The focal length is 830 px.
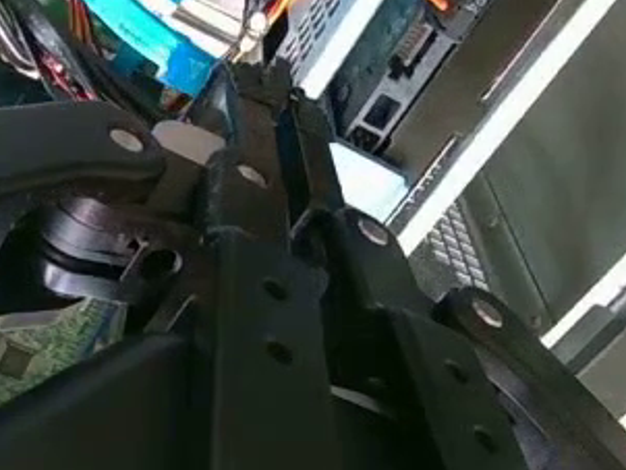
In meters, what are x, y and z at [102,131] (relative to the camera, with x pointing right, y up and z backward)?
(-0.028, 0.014, -0.107)

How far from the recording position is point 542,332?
0.246 meters

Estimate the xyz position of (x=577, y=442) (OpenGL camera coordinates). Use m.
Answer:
(0.032, -0.025, -0.108)

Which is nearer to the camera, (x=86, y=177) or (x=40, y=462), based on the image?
(x=40, y=462)

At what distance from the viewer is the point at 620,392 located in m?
0.206

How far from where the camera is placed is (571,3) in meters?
0.172

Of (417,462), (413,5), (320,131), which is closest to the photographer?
(417,462)

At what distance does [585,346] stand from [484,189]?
112 mm

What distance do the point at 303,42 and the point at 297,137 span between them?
0.075 meters

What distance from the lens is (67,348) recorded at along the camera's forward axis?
400 millimetres

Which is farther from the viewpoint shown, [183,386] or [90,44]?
[90,44]

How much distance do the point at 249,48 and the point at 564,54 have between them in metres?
0.109

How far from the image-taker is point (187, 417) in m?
0.077

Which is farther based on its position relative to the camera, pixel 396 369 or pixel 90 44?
pixel 90 44

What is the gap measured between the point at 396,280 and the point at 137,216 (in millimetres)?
38

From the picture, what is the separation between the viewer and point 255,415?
0.074m

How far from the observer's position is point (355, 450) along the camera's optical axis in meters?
0.087

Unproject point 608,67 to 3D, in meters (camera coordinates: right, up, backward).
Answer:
(0.091, 0.053, -0.267)

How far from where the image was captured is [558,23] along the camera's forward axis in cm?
17.4

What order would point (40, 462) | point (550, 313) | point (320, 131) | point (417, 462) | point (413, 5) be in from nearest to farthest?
point (40, 462)
point (417, 462)
point (320, 131)
point (413, 5)
point (550, 313)

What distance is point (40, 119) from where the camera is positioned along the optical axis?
0.332 ft

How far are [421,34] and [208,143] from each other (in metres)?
0.068

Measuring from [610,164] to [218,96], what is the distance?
14.9cm
